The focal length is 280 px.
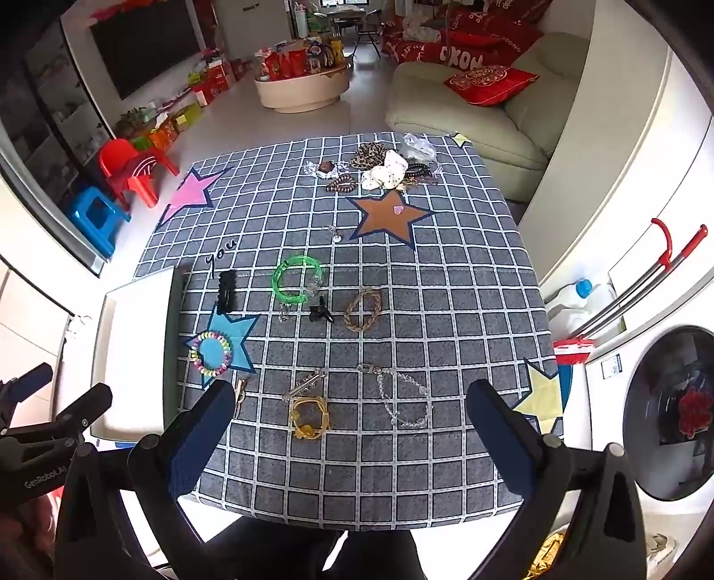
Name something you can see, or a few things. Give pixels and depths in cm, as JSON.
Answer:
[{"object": "jewelry", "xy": [308, 417], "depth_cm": 31.7}]

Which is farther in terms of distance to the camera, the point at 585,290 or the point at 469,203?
the point at 585,290

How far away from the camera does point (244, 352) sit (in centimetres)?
36.1

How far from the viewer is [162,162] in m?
1.43

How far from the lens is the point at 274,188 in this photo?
514 millimetres

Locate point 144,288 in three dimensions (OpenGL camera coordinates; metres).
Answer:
(-0.394, 0.031, -0.419)

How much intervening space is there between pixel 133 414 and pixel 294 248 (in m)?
0.40

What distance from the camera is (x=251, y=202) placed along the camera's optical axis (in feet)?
1.64

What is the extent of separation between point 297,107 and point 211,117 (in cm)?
109.5

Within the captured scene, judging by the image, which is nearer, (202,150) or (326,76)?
(326,76)

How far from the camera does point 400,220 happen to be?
44.6cm

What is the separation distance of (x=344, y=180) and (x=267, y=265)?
0.23 m

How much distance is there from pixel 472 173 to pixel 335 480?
23.99 inches

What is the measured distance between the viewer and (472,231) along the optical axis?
42.9cm

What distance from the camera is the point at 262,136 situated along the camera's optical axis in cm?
168.5

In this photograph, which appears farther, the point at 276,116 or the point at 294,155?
the point at 276,116

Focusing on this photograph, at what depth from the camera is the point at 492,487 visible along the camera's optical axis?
0.821 feet

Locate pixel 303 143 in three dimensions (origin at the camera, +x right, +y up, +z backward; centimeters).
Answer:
(-11.5, 40.2, -59.6)
